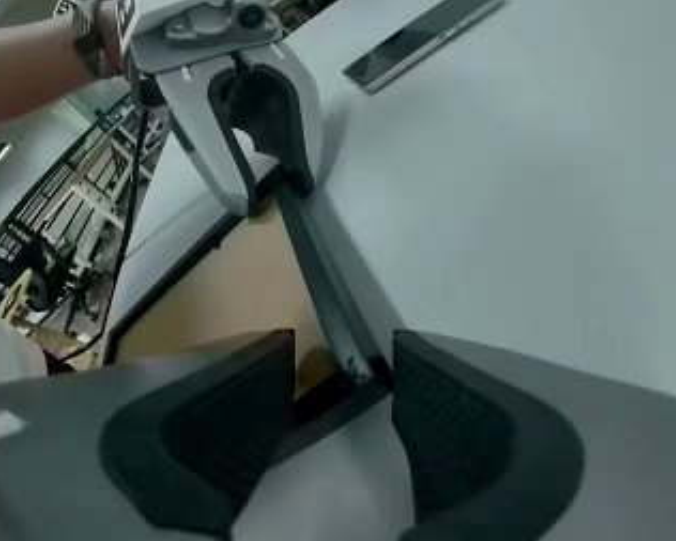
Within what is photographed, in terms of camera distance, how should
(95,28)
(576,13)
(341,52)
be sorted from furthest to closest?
(341,52), (95,28), (576,13)

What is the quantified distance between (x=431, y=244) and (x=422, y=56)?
0.652 ft

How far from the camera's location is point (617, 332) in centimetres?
8.7

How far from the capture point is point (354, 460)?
0.12 meters

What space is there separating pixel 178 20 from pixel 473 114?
0.644ft

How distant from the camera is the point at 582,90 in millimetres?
129

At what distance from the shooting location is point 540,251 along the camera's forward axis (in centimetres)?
11.6

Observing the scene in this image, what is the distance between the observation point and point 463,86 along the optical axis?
0.19 meters

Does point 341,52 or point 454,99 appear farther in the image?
point 341,52

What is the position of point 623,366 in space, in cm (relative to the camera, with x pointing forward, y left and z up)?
(8.2, -8.6, -3.6)

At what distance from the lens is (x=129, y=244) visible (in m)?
0.38

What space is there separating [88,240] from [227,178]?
3.78m

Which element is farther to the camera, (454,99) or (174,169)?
(174,169)

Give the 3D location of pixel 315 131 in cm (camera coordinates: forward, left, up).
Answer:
(21.2, 1.7, 9.7)

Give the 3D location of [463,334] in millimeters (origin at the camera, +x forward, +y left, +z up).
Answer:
(121, -47, -26)

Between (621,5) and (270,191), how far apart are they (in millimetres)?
300

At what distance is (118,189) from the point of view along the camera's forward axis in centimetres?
365.6

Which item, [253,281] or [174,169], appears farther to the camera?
[174,169]

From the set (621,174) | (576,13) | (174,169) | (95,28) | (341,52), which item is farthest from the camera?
(174,169)

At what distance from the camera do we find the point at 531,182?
130 millimetres

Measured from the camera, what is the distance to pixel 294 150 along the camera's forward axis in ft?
0.68

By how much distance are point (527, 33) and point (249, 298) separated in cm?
26.4

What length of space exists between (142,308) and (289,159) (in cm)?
14.7
